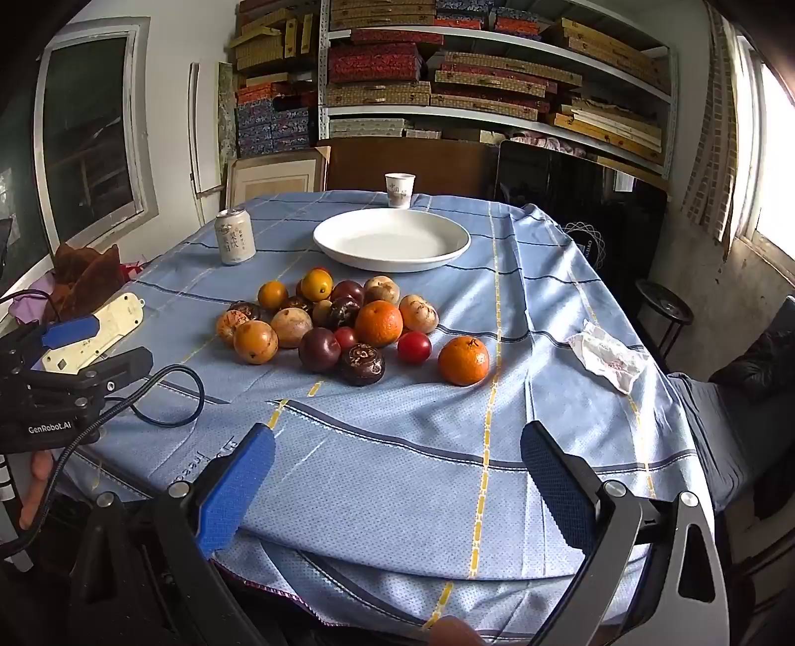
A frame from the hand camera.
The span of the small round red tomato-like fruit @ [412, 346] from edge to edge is 3.1 cm.
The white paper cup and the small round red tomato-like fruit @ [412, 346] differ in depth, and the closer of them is the small round red tomato-like fruit.
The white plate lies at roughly 51.7 cm from the camera.
